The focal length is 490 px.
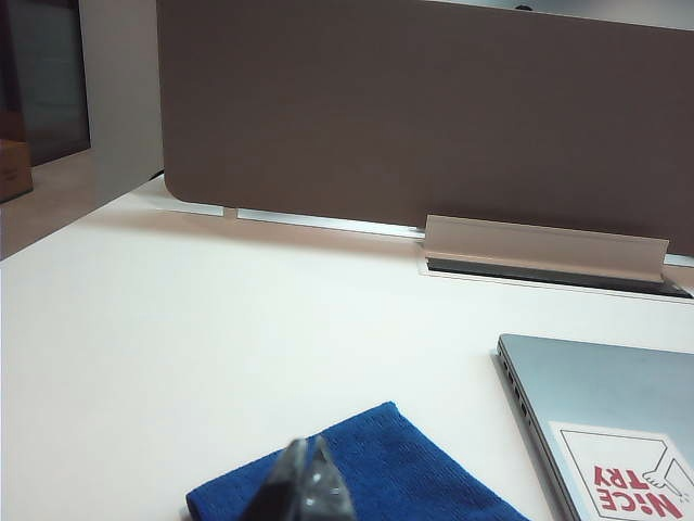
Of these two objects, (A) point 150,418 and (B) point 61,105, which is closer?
(A) point 150,418

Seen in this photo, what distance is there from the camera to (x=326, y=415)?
0.38 m

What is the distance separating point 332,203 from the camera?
80.1cm

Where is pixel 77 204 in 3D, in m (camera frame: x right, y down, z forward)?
(-1.644, -0.337, 2.921)

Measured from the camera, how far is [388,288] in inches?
24.32

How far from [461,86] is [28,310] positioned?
607 mm

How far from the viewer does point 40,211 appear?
9.068 feet

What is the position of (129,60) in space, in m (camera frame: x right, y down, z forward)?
(-1.139, -1.013, 2.489)

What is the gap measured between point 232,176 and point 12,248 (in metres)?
2.02

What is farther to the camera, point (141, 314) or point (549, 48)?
point (549, 48)

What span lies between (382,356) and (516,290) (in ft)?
0.88

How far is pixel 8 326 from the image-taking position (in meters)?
0.46

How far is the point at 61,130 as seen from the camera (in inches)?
138.00

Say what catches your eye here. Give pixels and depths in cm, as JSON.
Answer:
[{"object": "laptop", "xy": [618, 424], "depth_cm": 37.8}, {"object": "blue rag", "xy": [390, 472], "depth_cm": 31.6}]

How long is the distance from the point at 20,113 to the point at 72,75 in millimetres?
481

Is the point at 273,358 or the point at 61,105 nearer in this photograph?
the point at 273,358

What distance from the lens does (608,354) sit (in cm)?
47.6

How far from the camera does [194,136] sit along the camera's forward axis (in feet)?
2.57
